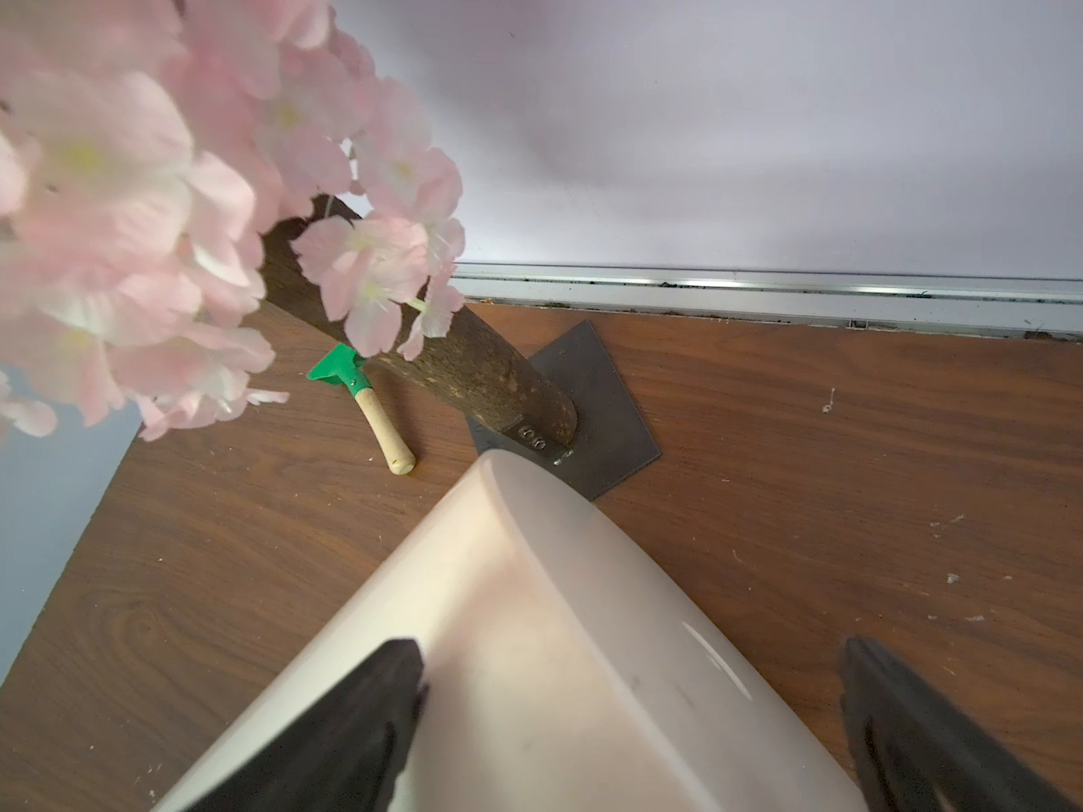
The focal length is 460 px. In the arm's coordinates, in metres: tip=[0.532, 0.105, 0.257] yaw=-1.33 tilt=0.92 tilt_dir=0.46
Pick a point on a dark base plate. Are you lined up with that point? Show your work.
Dark base plate: at (615, 446)
Where the gripper would land, going straight down: (709, 644)
Gap right in the image ≈ -0.064 m
Gap up in the image ≈ 0.135 m
Image right, in the arm's axes = (cos(yaw), sin(yaw)) = (cos(-1.33), sin(-1.33)) = (0.238, -0.971)
Image up, in the arm's axes = (-sin(yaw), cos(yaw)) = (0.971, 0.238)
Move = gap right × image right + gap up × image up = -0.064 × (0.238, -0.971) + 0.135 × (0.971, 0.238) = (0.116, 0.094) m
New position = tip + move = (0.532, 0.105) + (0.116, 0.094) = (0.648, 0.199) m
Distance to move = √(0.116² + 0.094²) = 0.149 m
Lined up (within 0.02 m)? 0.149 ≥ 0.02, so no
